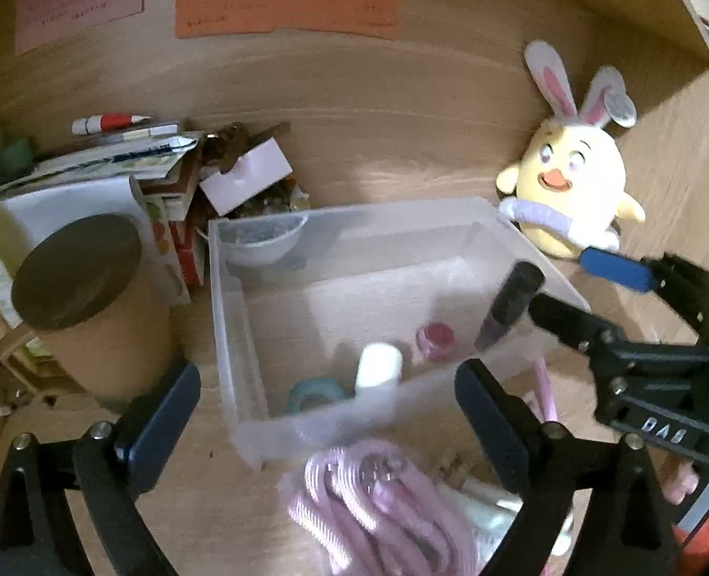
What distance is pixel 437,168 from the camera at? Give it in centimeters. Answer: 38
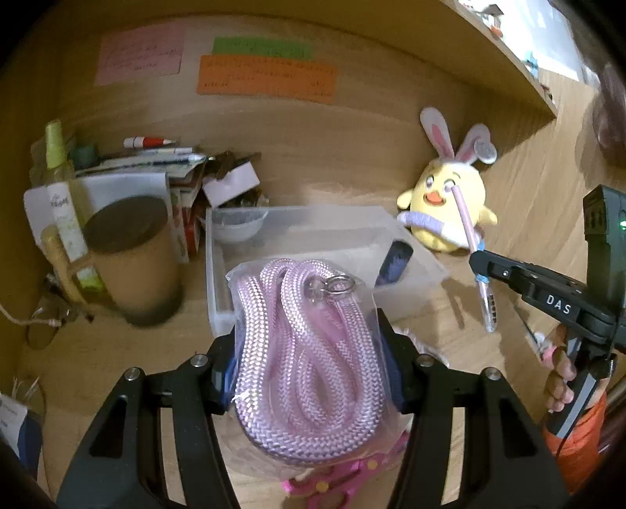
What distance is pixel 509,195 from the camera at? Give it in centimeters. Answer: 33
